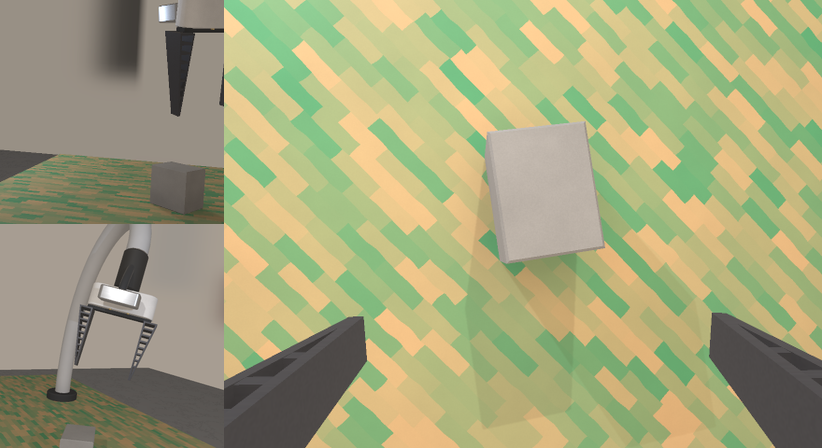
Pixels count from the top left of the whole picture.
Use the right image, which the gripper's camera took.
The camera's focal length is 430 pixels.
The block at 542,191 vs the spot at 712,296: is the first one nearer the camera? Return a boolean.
true
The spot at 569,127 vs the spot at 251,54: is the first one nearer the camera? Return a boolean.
true
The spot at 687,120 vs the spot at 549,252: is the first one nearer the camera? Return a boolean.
false
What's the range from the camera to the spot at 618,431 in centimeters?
28.0 cm
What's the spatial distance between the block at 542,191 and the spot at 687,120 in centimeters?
14.2 cm
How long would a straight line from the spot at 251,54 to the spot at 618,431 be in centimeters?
32.7 cm
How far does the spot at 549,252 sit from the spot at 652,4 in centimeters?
20.3 cm
